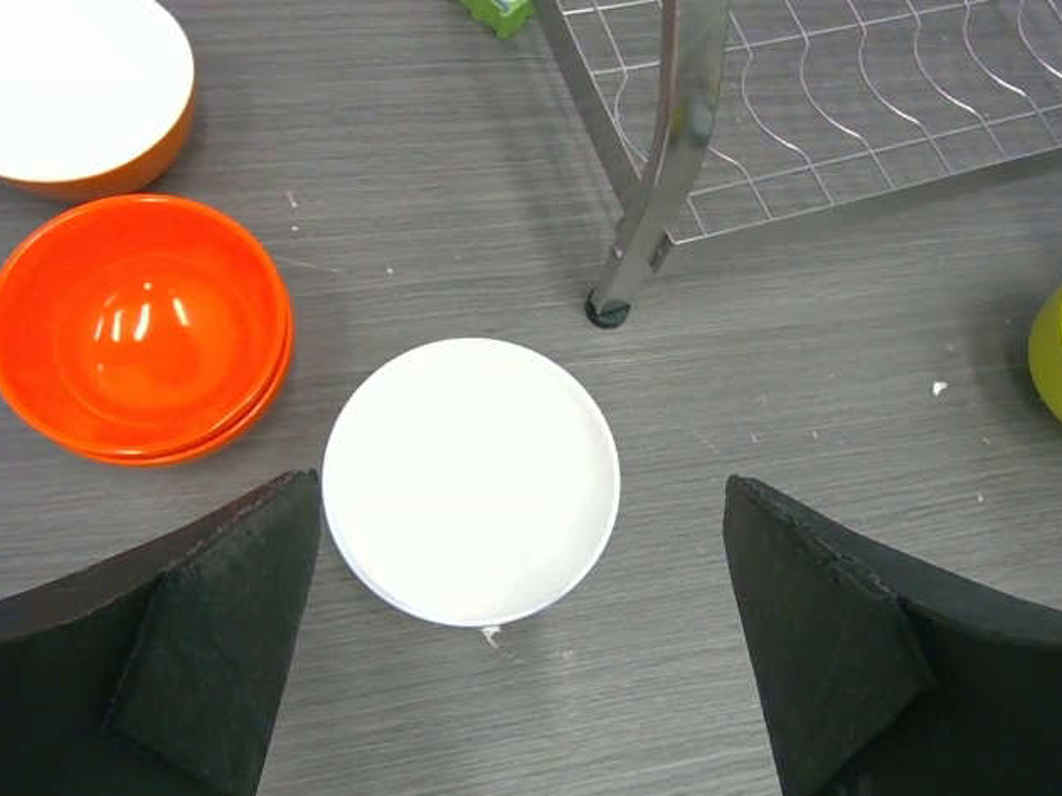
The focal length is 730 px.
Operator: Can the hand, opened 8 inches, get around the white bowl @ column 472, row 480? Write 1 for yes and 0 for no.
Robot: 1
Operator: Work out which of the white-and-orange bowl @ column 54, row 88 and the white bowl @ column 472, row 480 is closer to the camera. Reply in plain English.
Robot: The white-and-orange bowl @ column 54, row 88 and the white bowl @ column 472, row 480 differ in depth, and the closer of them is the white bowl.
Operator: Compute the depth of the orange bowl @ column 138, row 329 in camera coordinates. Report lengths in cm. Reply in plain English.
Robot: The orange bowl @ column 138, row 329 has a depth from the camera of 31.1 centimetres.
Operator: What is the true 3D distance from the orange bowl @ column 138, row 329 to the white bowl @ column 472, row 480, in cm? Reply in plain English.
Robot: Between the orange bowl @ column 138, row 329 and the white bowl @ column 472, row 480, the distance is 15.9 centimetres.
